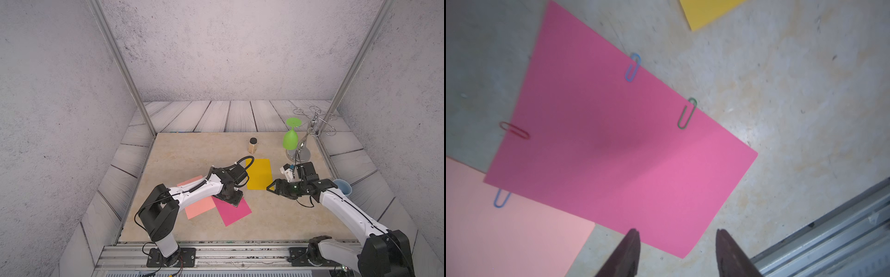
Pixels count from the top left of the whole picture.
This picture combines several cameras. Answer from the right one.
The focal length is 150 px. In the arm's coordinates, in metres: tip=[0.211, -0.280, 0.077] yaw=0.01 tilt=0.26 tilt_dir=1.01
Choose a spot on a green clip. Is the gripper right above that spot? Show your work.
Green clip: pixel (687, 113)
Where the gripper would land: (664, 183)
Gap right in the picture ≈ 0.022 m
Gap up in the picture ≈ 0.065 m
Picture right, in the arm's axes = (cos(yaw), sin(yaw)) = (cos(0.01), sin(0.01)) = (1.000, 0.010)
Picture up, in the arm's axes = (-sin(yaw), cos(yaw)) = (-0.010, 1.000)
Move = gap right * picture right + gap up * picture up = 0.022 * (1.000, 0.010) + 0.065 * (-0.010, 1.000) = (0.021, 0.065) m
New position = tip + move = (0.211, -0.280) + (0.021, 0.065) = (0.232, -0.215) m
Distance to move = sqrt(0.021^2 + 0.065^2) = 0.068 m
Lined up (within 0.02 m)? 0.068 >= 0.02, so no
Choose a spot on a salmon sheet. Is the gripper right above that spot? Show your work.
Salmon sheet: pixel (506, 227)
Where the gripper would land: (664, 183)
Gap right in the picture ≈ -0.152 m
Gap up in the picture ≈ -0.032 m
Picture right, in the arm's axes = (cos(yaw), sin(yaw)) = (cos(0.01), sin(0.01)) = (1.000, 0.010)
Picture up, in the arm's axes = (-sin(yaw), cos(yaw)) = (-0.010, 1.000)
Move = gap right * picture right + gap up * picture up = -0.152 * (1.000, 0.010) + (-0.032) * (-0.010, 1.000) = (-0.152, -0.034) m
New position = tip + move = (0.211, -0.280) + (-0.152, -0.034) = (0.059, -0.314) m
Distance to move = sqrt((-0.152)^2 + (-0.034)^2) = 0.156 m
Lined up (within 0.02 m)? 0.156 >= 0.02, so no
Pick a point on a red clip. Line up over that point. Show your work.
Red clip: pixel (514, 130)
Where the gripper would land: (664, 183)
Gap right in the picture ≈ -0.121 m
Gap up in the picture ≈ 0.054 m
Picture right, in the arm's axes = (cos(yaw), sin(yaw)) = (cos(0.01), sin(0.01)) = (1.000, 0.010)
Picture up, in the arm's axes = (-sin(yaw), cos(yaw)) = (-0.010, 1.000)
Move = gap right * picture right + gap up * picture up = -0.121 * (1.000, 0.010) + 0.054 * (-0.010, 1.000) = (-0.122, 0.053) m
New position = tip + move = (0.211, -0.280) + (-0.122, 0.053) = (0.089, -0.227) m
Distance to move = sqrt((-0.122)^2 + 0.053^2) = 0.133 m
Lined up before the move (within 0.02 m)? 0.133 >= 0.02, so no
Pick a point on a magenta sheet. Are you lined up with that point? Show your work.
Magenta sheet: pixel (613, 155)
Where the gripper would land: (664, 183)
Gap right in the picture ≈ -0.047 m
Gap up in the picture ≈ 0.030 m
Picture right, in the arm's axes = (cos(yaw), sin(yaw)) = (cos(0.01), sin(0.01)) = (1.000, 0.010)
Picture up, in the arm's axes = (-sin(yaw), cos(yaw)) = (-0.010, 1.000)
Move = gap right * picture right + gap up * picture up = -0.047 * (1.000, 0.010) + 0.030 * (-0.010, 1.000) = (-0.047, 0.030) m
New position = tip + move = (0.211, -0.280) + (-0.047, 0.030) = (0.164, -0.250) m
Distance to move = sqrt((-0.047)^2 + 0.030^2) = 0.056 m
Lined up (within 0.02 m)? 0.056 >= 0.02, so no
